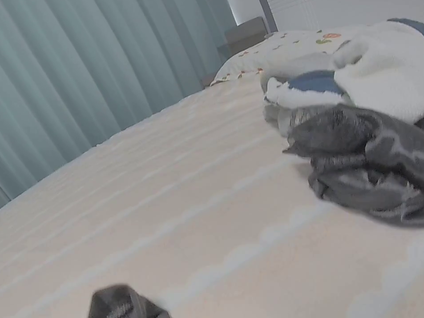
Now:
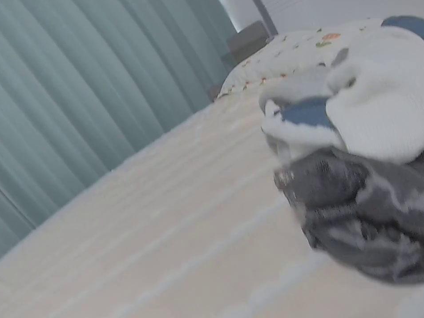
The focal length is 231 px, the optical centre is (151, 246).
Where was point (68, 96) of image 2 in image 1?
[60, 68]
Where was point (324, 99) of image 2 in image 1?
[330, 72]
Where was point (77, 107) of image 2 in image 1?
[68, 80]
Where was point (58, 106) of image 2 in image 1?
[48, 77]
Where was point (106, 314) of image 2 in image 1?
[95, 264]
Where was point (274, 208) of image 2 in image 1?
[276, 167]
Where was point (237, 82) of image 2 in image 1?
[233, 71]
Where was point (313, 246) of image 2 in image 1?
[320, 196]
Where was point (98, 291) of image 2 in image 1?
[85, 245]
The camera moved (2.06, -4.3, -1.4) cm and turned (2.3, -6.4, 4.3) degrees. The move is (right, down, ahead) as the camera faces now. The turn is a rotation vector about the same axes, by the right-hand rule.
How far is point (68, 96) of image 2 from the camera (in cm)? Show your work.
In image 1: (60, 68)
Lens distortion: too large to triangulate
Depth ≈ 107.4 cm
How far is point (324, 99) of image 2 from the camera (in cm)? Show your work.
In image 1: (330, 72)
Lens distortion: too large to triangulate
Depth ≈ 15.5 cm
